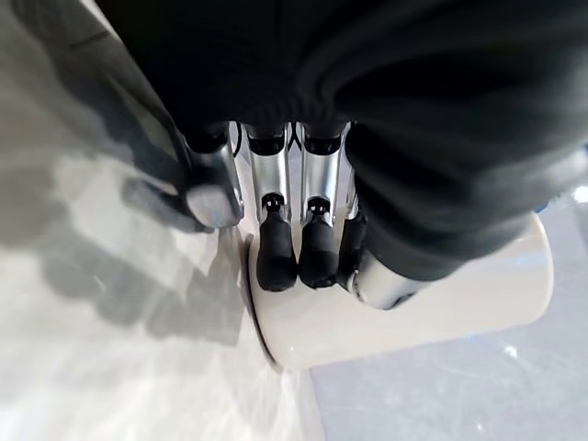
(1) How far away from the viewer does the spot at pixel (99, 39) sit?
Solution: roughly 9.3 centimetres
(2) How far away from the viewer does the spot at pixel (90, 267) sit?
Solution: roughly 6.8 centimetres
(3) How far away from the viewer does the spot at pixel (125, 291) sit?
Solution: roughly 7.7 centimetres
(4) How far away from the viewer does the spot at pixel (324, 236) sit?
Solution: roughly 13.3 centimetres
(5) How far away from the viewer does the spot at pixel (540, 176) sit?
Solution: roughly 5.3 centimetres
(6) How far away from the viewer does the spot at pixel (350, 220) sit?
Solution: roughly 13.2 centimetres
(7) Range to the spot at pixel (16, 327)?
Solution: roughly 4.8 centimetres
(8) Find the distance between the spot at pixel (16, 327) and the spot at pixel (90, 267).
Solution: roughly 2.1 centimetres
